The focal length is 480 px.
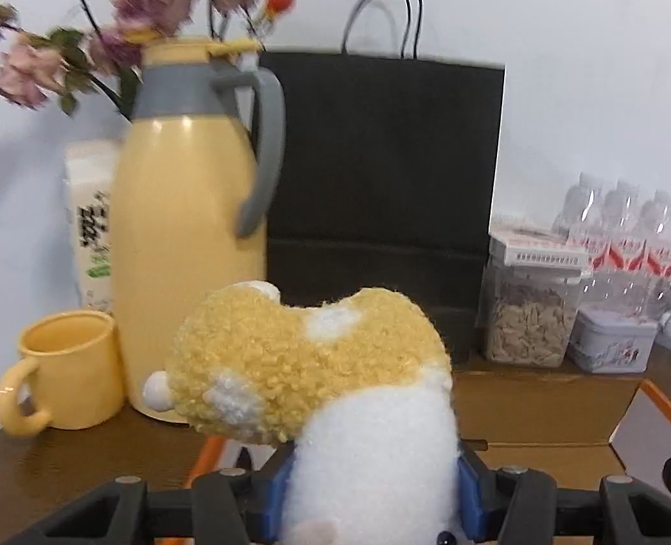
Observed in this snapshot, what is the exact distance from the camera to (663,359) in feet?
1.78

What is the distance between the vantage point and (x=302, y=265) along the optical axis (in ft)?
1.66

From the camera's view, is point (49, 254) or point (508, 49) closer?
point (508, 49)

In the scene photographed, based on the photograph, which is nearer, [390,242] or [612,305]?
[390,242]

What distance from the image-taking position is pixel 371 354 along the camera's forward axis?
131 mm

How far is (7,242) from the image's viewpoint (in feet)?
2.02

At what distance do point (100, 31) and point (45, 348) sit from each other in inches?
12.94

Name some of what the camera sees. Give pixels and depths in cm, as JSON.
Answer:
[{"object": "yellow mug", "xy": [64, 372], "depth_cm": 34.5}, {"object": "open cardboard box", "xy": [539, 398], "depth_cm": 35.3}, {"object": "yellow thermos jug", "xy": [186, 237], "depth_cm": 34.8}]

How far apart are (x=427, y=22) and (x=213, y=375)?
1.797 ft

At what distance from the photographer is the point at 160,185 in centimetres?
33.9

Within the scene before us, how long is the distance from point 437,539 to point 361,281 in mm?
414

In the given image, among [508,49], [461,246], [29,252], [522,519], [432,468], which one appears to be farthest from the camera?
[29,252]

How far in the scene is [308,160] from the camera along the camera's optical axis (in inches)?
18.98

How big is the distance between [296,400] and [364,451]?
0.086 ft

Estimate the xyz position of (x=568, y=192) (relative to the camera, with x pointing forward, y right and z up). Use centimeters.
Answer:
(58.4, 30.8, 11.4)

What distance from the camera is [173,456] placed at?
1.122 ft

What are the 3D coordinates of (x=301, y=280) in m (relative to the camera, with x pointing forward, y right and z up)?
(0.509, -0.036, -0.009)

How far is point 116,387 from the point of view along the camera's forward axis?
0.39 metres
